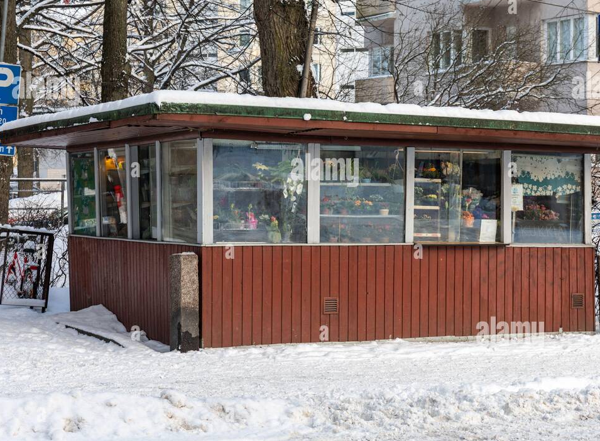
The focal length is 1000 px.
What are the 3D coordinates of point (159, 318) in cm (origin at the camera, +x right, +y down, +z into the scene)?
(-163, 114, 1165)

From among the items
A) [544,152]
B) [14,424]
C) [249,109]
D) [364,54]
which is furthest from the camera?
[364,54]

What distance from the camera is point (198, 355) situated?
10601 millimetres

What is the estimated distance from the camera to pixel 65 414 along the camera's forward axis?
711cm

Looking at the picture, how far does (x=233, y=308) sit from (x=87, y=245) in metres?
3.67

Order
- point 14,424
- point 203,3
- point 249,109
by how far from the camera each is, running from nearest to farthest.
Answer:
point 14,424 → point 249,109 → point 203,3

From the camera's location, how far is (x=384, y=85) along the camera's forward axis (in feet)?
99.7

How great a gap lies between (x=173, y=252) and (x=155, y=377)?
7.82ft

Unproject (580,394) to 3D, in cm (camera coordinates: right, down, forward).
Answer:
(230, 142, 817)

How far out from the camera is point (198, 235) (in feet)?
36.1

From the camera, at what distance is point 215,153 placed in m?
10.9

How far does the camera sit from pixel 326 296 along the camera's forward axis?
11611 millimetres

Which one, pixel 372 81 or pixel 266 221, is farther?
pixel 372 81

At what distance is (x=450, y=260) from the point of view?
12.3 meters

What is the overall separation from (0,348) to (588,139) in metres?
7.27

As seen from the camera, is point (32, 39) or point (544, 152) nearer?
point (544, 152)

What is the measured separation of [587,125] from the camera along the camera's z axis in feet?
38.4

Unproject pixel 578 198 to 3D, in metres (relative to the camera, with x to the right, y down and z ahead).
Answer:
(3.66, -0.29, 13.07)

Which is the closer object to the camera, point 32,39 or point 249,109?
point 249,109

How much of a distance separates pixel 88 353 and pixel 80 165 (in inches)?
151

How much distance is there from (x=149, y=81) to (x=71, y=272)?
1021cm

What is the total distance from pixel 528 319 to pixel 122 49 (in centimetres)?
799

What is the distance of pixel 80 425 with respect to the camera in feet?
22.9
